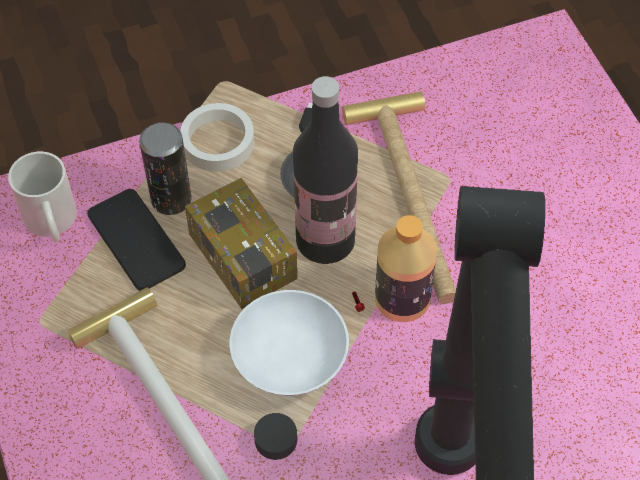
How far does the can near column 165, row 168 lie from the point of view of this shot? Report lengths in m. Answer: about 1.59 m
How far does the bottle near column 325, row 180 lie from the point of view of this shot? Report lengths in m. Answer: about 1.49 m
How far does the point at column 278, row 434 lie from the point of view of this shot? Report lengths in m. Answer: about 1.49 m
How far does the mug near column 46, row 207 lie from the point of view of this shot? Report lengths in m. Answer: about 1.59 m
How far does the point at column 34, row 241 lie from the point of view of this shot? Report lengths in m. Answer: about 1.66 m
